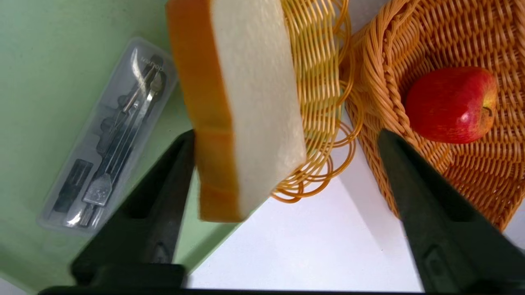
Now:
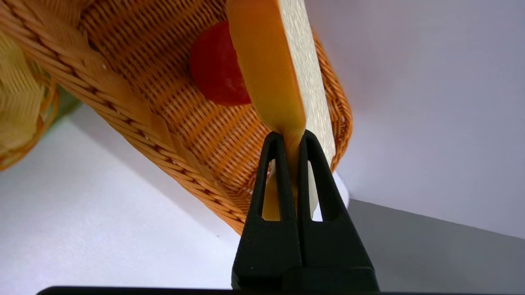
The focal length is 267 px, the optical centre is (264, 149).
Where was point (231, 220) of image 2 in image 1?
hidden
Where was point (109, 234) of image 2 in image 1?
[319, 236]
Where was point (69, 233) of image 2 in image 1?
[299, 230]
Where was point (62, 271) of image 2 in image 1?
[290, 259]
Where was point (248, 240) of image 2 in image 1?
on the gripper
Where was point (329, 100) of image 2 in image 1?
[520, 144]
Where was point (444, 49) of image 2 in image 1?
out of view
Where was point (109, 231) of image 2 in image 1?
[320, 233]
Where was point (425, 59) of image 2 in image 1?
out of view
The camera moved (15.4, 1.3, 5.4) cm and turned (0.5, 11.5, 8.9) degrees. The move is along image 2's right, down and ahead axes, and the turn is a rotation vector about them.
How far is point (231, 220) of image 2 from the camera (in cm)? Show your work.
Match in image 1: hidden, so can't triangulate
Depth ≈ 21.8 cm
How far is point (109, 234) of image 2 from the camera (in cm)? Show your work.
Match in image 1: (319, 236)
Lens distortion: small
With the camera's turn undone = (319, 236) rotated by (-0.5, -11.5, -8.9) degrees = (278, 231)
Shift in x = 278 − 109 = 169 px
Pixels from centre = 278 − 264 = 14 px
Depth = (focal length × move right − pixels from centre × move ahead) / shift = (267 × 15.4 − 14 × 5.4) / 169 = (4111.8 − 75.6) / 169 = 4036.2 / 169 = 23.9 cm
